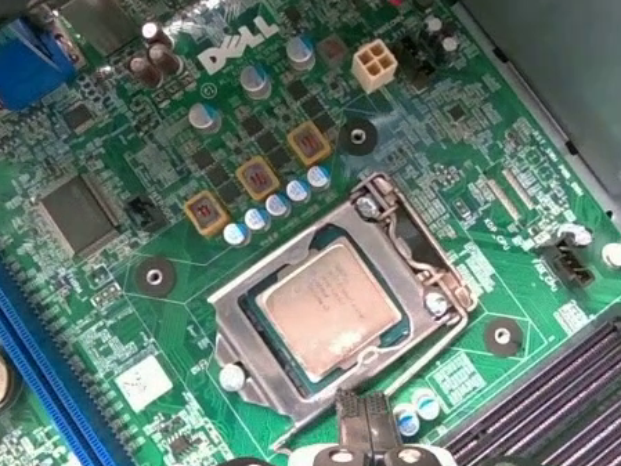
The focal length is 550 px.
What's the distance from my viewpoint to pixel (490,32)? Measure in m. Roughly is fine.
0.18 metres
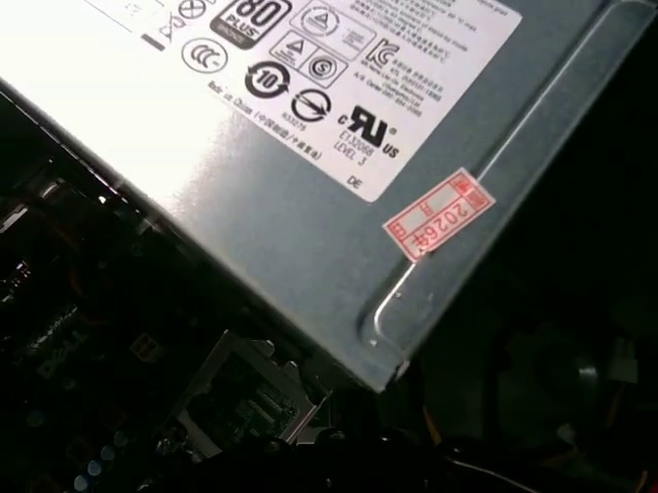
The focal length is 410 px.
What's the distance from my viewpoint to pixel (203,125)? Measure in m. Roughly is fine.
0.06 metres
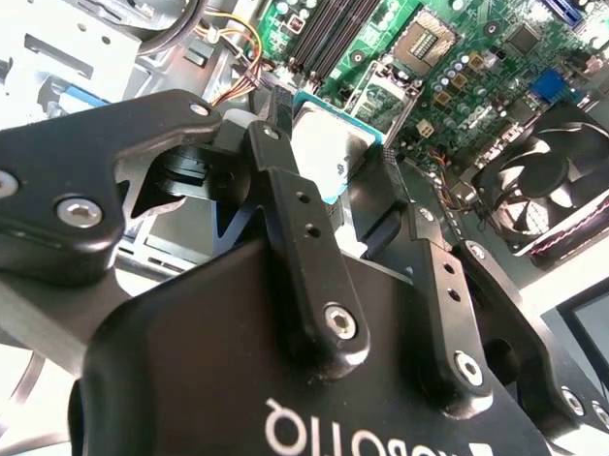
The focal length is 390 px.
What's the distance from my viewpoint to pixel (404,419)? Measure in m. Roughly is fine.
0.07 metres
